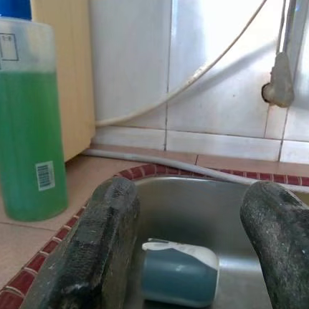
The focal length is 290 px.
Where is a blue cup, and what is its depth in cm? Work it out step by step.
Position in the image: (179, 274)
Edge pixels: (143, 268), (217, 280)
Apparent size = √((217 − 143)² + (280 − 268)²) = 75 px
Actual size ≈ 9.3 cm
Depth = focal length × actual size / apparent size = 290 × 9.3 / 75 = 36.0 cm
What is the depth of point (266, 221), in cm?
8.5
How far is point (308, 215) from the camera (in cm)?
7.3
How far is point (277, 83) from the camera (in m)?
0.369
